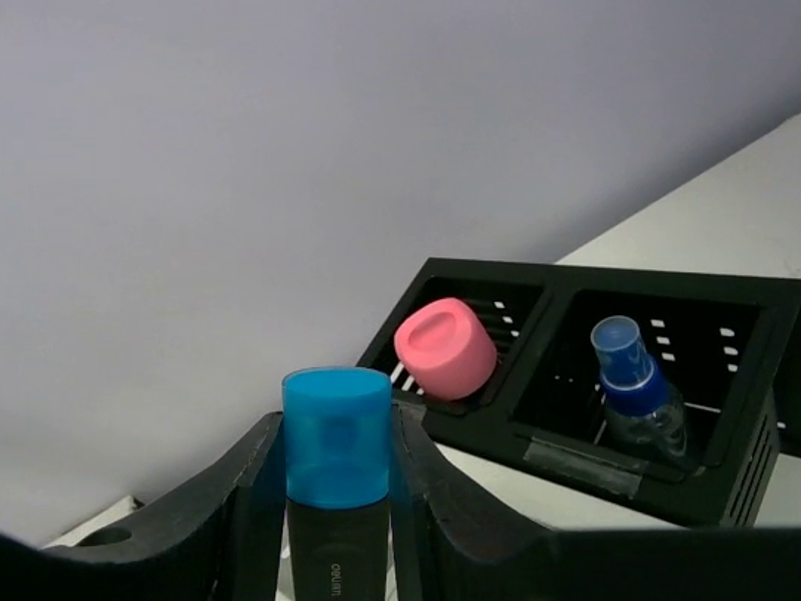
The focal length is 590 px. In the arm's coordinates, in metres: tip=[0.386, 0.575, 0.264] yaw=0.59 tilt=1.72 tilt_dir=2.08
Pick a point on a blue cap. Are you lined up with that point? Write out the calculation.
Blue cap: pixel (338, 444)
Going straight down, the gripper lands at: (339, 423)
Error right in the picture ~ 0.003 m
Error up in the picture ~ -0.013 m
Picture right, in the arm's axes = (cos(yaw), sin(yaw)) = (cos(0.59), sin(0.59)) = (0.831, 0.556)
Picture up, in the arm's axes = (-sin(yaw), cos(yaw)) = (-0.556, 0.831)
Move = error right * picture right + error up * picture up = 0.003 * (0.831, 0.556) + (-0.013) * (-0.556, 0.831) = (0.010, -0.009) m
Goal = tip + move = (0.386, 0.575) + (0.010, -0.009) = (0.396, 0.566) m
Distance to move = sqrt(0.010**2 + (-0.009)**2) = 0.013 m
Lined up (within 0.02 m)? 0.013 < 0.02, so yes
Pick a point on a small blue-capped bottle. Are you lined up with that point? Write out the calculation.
Small blue-capped bottle: pixel (635, 381)
Going straight down, the gripper lands at: (339, 423)
Error right in the picture ~ 0.077 m
Error up in the picture ~ 0.059 m
Picture right, in the arm's axes = (cos(yaw), sin(yaw)) = (cos(0.59), sin(0.59)) = (0.831, 0.556)
Picture up, in the arm's axes = (-sin(yaw), cos(yaw)) = (-0.556, 0.831)
Move = error right * picture right + error up * picture up = 0.077 * (0.831, 0.556) + 0.059 * (-0.556, 0.831) = (0.031, 0.092) m
Goal = tip + move = (0.386, 0.575) + (0.031, 0.092) = (0.417, 0.667) m
Distance to move = sqrt(0.031**2 + 0.092**2) = 0.097 m
Lined up (within 0.02 m)? 0.097 >= 0.02, so no
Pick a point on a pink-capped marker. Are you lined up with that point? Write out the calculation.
Pink-capped marker: pixel (446, 348)
Going straight down, the gripper lands at: (339, 423)
Error right in the picture ~ 0.009 m
Error up in the picture ~ 0.102 m
Picture right, in the arm's axes = (cos(yaw), sin(yaw)) = (cos(0.59), sin(0.59)) = (0.831, 0.556)
Picture up, in the arm's axes = (-sin(yaw), cos(yaw)) = (-0.556, 0.831)
Move = error right * picture right + error up * picture up = 0.009 * (0.831, 0.556) + 0.102 * (-0.556, 0.831) = (-0.049, 0.090) m
Goal = tip + move = (0.386, 0.575) + (-0.049, 0.090) = (0.337, 0.665) m
Distance to move = sqrt((-0.049)**2 + 0.090**2) = 0.102 m
Lined up (within 0.02 m)? 0.102 >= 0.02, so no
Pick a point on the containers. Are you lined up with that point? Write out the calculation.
Containers: pixel (712, 484)
Going straight down, the gripper lands at: (339, 423)
Error right in the picture ~ 0.084 m
Error up in the picture ~ 0.014 m, after correcting for the viewing angle (in raw pixels, the point is below the landing spot)
Picture right, in the arm's axes = (cos(yaw), sin(yaw)) = (cos(0.59), sin(0.59)) = (0.831, 0.556)
Picture up, in the arm's axes = (-sin(yaw), cos(yaw)) = (-0.556, 0.831)
Move = error right * picture right + error up * picture up = 0.084 * (0.831, 0.556) + 0.014 * (-0.556, 0.831) = (0.062, 0.058) m
Goal = tip + move = (0.386, 0.575) + (0.062, 0.058) = (0.448, 0.633) m
Distance to move = sqrt(0.062**2 + 0.058**2) = 0.085 m
Lined up (within 0.02 m)? 0.085 >= 0.02, so no
